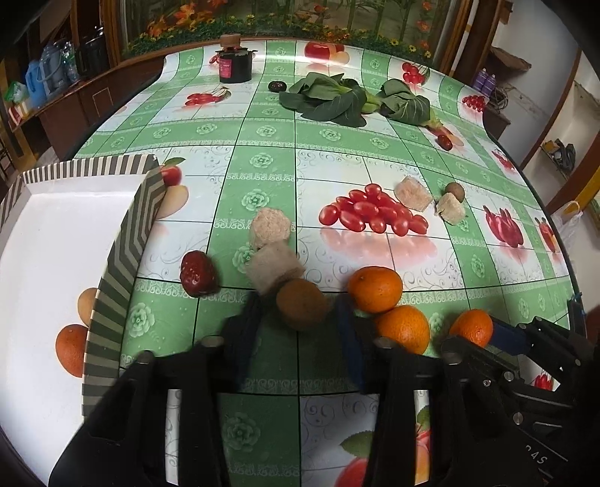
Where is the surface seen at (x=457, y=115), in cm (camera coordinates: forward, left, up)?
(38.5, -37.8, 30.8)

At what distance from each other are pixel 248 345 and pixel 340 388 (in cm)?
6.0

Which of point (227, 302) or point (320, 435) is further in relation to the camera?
point (227, 302)

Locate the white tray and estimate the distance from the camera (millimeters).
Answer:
(124, 239), 106 millimeters

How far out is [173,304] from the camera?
121 millimetres

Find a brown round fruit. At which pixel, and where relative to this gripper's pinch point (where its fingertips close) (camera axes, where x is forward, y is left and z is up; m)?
[303,308], offset (-0.022, -0.003, 0.004)

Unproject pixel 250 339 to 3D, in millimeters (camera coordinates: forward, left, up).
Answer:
(91, 20, -40)

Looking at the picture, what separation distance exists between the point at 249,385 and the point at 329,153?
205mm

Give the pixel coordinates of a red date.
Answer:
(197,273)

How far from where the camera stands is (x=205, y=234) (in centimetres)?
14.9

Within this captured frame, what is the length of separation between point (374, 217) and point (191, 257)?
135 millimetres

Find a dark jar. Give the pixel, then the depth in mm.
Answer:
(234, 67), 284 mm

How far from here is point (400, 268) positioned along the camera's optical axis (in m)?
0.15

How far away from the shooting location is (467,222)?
0.19 metres

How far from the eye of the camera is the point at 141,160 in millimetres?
136

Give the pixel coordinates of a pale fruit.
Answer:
(87, 299)

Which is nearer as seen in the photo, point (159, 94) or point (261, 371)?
point (261, 371)

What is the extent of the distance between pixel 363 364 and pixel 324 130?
23.8 cm

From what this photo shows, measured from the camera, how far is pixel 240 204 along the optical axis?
0.17m

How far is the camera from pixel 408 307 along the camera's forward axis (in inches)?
4.25

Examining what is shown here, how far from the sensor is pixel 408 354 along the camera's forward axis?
72mm

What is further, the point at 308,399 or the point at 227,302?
the point at 227,302
